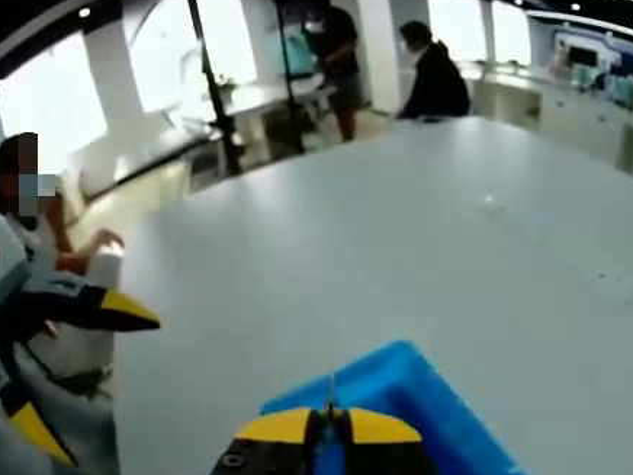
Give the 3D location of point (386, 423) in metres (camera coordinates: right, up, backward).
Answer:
(0.023, -0.060, -0.085)

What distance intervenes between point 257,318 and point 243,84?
3.950m

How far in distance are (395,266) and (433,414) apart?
0.200 metres

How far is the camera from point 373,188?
0.552m

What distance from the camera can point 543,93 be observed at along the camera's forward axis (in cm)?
174.9

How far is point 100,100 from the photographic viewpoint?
292.7 centimetres

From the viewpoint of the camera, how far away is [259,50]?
3.416 metres

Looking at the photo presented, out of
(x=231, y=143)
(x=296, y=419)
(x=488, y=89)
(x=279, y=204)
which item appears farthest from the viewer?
(x=488, y=89)

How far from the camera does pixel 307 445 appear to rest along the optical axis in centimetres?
7.4

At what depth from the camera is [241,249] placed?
0.450 metres

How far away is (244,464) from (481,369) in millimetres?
246

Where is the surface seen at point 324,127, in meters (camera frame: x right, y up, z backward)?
(0.060, 0.899, -2.395)

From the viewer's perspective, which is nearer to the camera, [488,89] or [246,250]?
[246,250]

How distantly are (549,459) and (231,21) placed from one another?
4.330 meters

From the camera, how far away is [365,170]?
0.625 m

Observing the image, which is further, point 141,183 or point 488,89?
point 141,183

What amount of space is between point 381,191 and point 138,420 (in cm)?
50.1

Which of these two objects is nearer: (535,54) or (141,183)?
(141,183)

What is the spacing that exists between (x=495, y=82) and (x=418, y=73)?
1.681 meters

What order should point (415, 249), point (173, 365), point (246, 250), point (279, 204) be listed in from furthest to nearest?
point (279, 204) > point (246, 250) > point (415, 249) > point (173, 365)

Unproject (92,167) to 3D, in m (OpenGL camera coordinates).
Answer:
(-2.982, 0.979, -3.239)

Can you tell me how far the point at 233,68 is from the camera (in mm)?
3423

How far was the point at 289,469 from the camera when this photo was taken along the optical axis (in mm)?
58
